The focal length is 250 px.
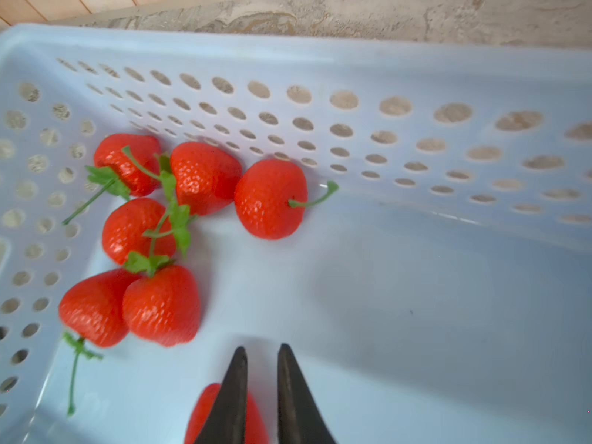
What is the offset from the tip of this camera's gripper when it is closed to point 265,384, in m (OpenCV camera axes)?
(-0.005, 0.030, 0.035)

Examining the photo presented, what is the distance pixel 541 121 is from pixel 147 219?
0.155m

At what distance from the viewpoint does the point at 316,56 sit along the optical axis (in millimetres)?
73

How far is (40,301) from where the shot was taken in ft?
0.437

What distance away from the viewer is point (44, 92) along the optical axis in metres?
0.113

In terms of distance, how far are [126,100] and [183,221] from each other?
0.222 feet

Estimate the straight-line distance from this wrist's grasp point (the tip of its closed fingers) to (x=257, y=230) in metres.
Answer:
0.053

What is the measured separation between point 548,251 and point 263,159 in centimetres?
13.7

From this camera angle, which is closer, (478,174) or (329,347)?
(478,174)

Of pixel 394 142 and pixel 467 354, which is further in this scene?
pixel 467 354

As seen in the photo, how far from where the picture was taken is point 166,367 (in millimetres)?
139

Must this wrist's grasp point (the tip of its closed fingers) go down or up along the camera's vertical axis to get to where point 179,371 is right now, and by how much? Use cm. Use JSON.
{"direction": "down", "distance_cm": 3.1}

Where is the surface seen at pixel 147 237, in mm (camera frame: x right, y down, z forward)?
(-79, 8, 123)

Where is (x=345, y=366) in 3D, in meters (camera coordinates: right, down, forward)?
(0.023, 0.067, 0.127)

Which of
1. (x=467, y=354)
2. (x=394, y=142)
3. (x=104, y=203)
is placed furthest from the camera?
(x=104, y=203)

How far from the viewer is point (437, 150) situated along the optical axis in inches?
3.74

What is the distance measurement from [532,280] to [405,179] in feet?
0.229

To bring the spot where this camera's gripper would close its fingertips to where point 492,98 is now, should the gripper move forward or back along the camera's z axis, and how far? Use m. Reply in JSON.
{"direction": "back", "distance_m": 0.022}

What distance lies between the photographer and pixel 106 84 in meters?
0.111

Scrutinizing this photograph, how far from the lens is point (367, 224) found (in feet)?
0.453

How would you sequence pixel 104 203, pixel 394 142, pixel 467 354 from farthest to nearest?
pixel 104 203
pixel 467 354
pixel 394 142

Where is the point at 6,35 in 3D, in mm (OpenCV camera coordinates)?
(-132, -79, 96)

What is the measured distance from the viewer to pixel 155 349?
14.1cm

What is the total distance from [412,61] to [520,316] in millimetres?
115

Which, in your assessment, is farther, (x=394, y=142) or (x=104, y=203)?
(x=104, y=203)

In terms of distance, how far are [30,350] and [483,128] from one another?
241 millimetres

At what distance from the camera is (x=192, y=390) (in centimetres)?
13.4
